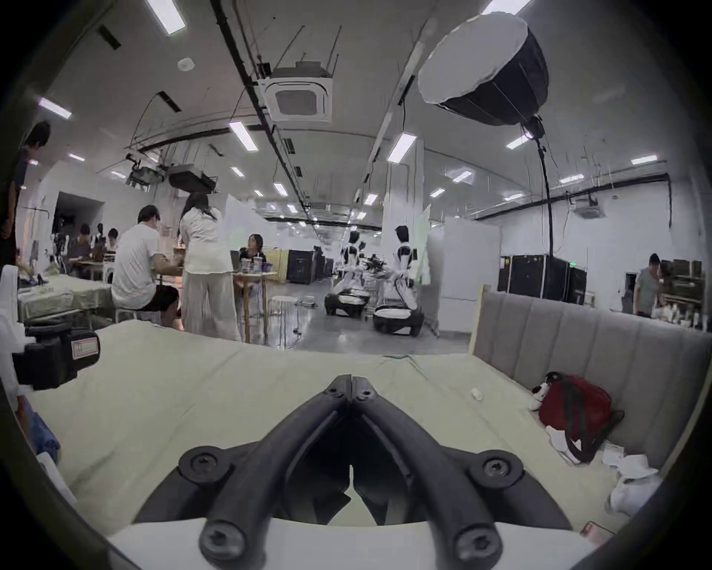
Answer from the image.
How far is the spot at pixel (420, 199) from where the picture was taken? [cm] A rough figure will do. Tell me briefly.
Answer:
Measured from the camera, the spot at pixel (420, 199) is 558 centimeters away.
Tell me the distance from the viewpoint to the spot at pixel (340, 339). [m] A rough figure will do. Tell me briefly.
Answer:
The camera is separated from the spot at pixel (340, 339) by 2.45 meters.
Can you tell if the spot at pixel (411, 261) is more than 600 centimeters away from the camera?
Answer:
No.
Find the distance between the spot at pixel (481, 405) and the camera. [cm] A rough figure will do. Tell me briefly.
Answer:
The distance between the lens and the spot at pixel (481, 405) is 52 centimeters.
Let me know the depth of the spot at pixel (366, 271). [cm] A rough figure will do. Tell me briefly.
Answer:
Looking through the camera, the spot at pixel (366, 271) is about 371 centimeters away.
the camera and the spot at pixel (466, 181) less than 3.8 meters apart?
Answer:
No.
